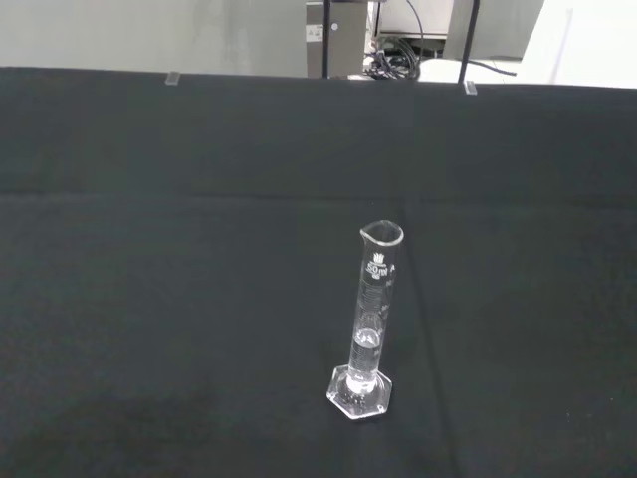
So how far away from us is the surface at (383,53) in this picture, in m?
About 2.646 m
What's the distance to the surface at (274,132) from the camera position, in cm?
About 90.0 cm
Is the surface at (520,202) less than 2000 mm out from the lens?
Yes
